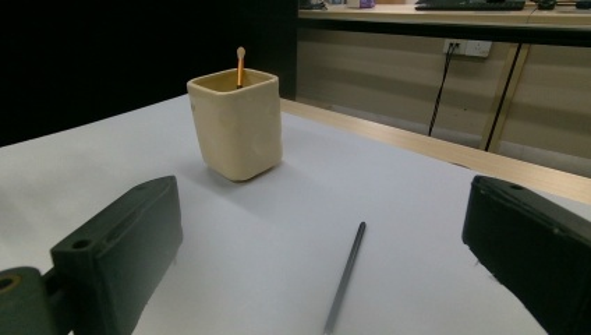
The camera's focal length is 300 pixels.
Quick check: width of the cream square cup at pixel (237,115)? Width-wise, the cream square cup at pixel (237,115) comes in at 97 millimeters.
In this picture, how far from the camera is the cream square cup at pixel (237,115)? Looking through the camera, the cream square cup at pixel (237,115) is about 311 millimeters away.
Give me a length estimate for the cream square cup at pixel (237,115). The physical length of the cream square cup at pixel (237,115) comes to roughly 136 millimeters.
